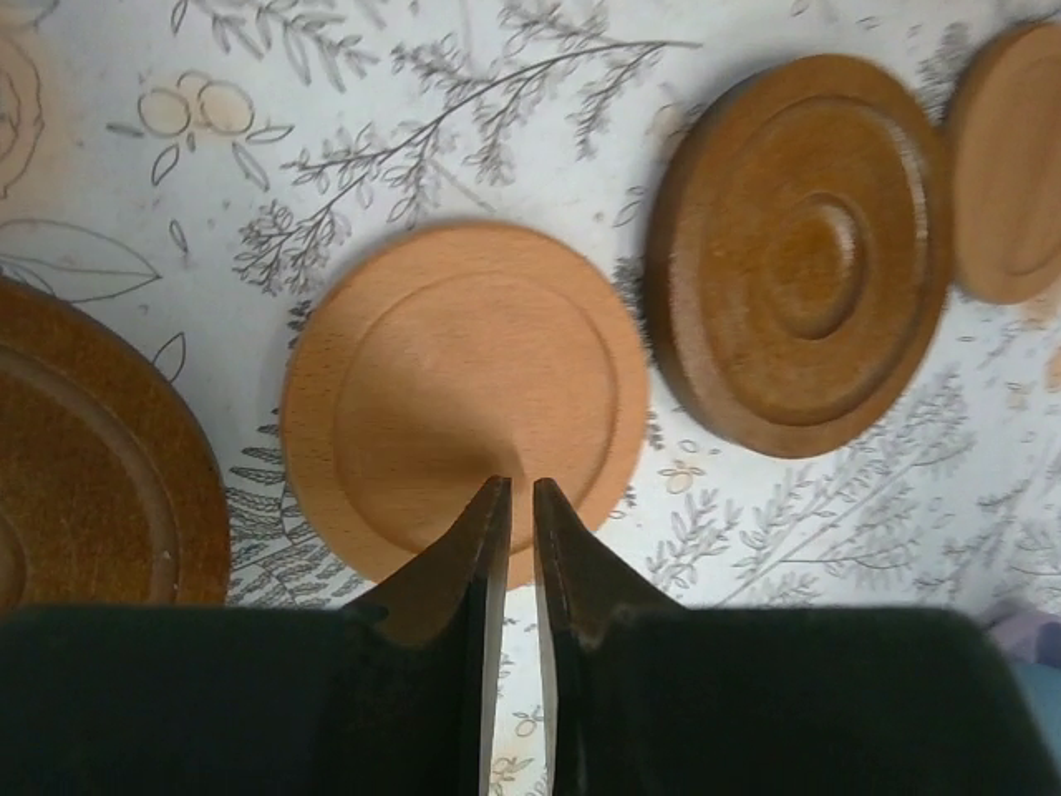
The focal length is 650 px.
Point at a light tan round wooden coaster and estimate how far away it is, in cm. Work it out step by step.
Pixel: (473, 355)
Endpoints: (284, 396), (645, 409)
Span in the image = √((645 - 284)² + (409 - 396)²) = 361 px
Physical span ≈ 8.8 cm
Distance from the camera = focal length × physical span / span in the image = 650 × 8.8 / 361 = 15.8 cm
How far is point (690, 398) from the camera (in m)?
0.173
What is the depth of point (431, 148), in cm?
13.7
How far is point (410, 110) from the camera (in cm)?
13.4
